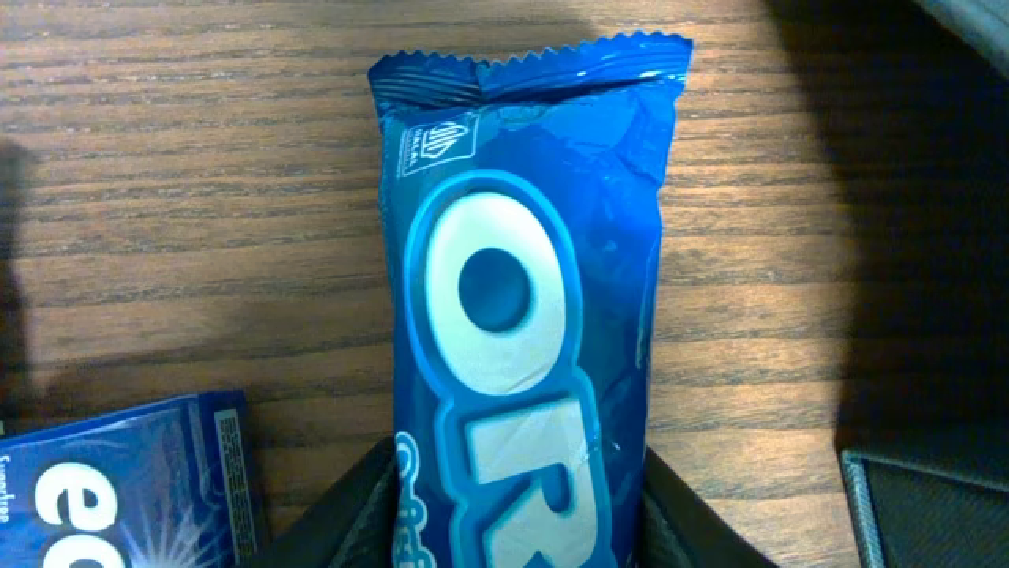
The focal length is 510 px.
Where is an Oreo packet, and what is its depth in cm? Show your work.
Pixel: (527, 139)
Opposite edges: (394, 301), (653, 298)
Span in the image = √((653 - 394)² + (301 - 298)²) = 259 px
Actual span ≈ 3.7 cm
Depth = focal length × actual span / span in the image = 510 × 3.7 / 259 = 7.3 cm
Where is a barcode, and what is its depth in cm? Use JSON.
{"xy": [229, 434], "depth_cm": 8.8}
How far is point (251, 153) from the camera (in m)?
0.110
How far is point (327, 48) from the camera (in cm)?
11.5
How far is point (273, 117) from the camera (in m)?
0.111
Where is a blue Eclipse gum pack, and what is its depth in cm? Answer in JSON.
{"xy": [128, 483], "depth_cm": 7.8}
